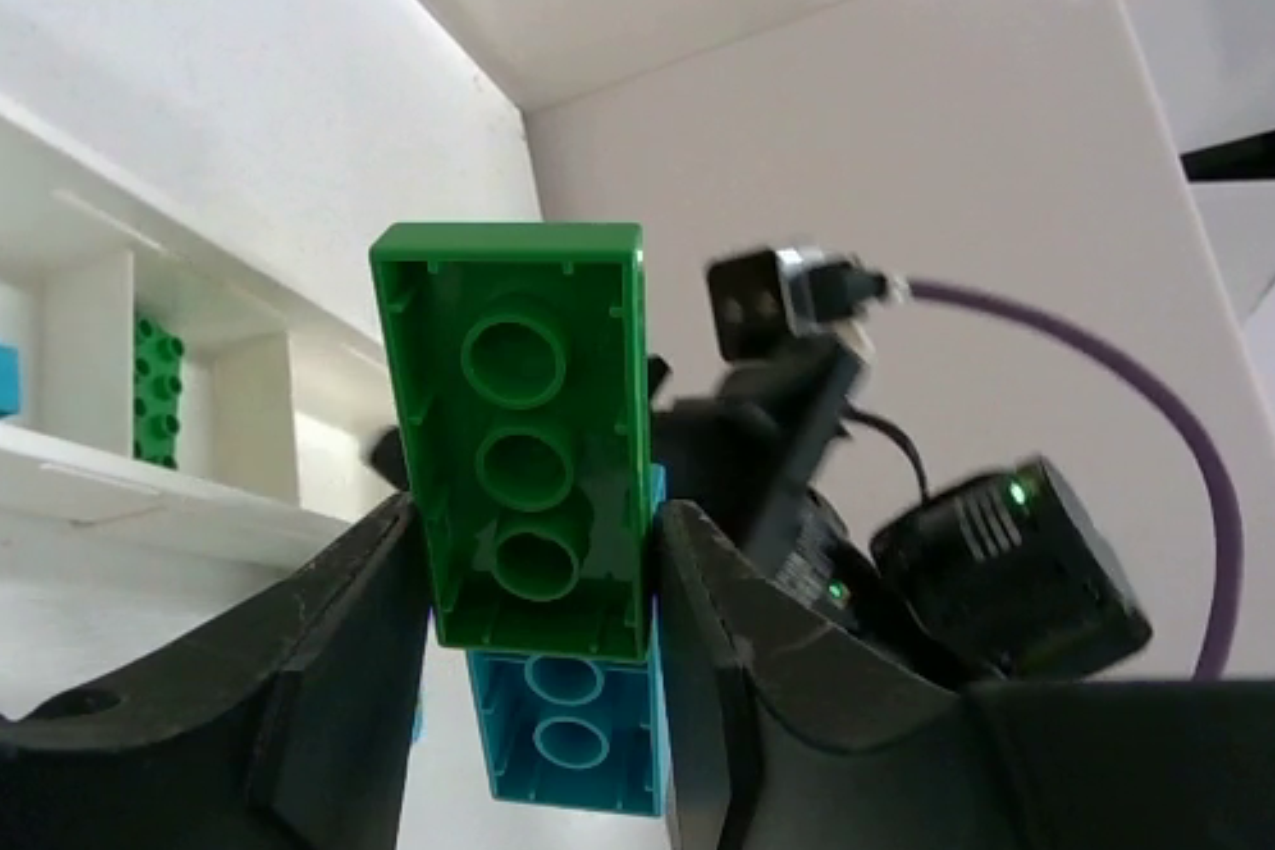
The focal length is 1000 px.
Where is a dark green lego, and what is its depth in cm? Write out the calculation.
Location: (508, 318)
Opposite edges: (404, 447), (645, 438)
Size in the image = √((645 - 404)² + (447 - 438)²) = 241 px
Real size ≈ 3.2 cm
Depth = focal length · real size / size in the image = 1000 · 3.2 / 241 = 13.3 cm
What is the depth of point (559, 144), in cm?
101.8
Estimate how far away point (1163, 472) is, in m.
0.80
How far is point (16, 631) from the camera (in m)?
0.30
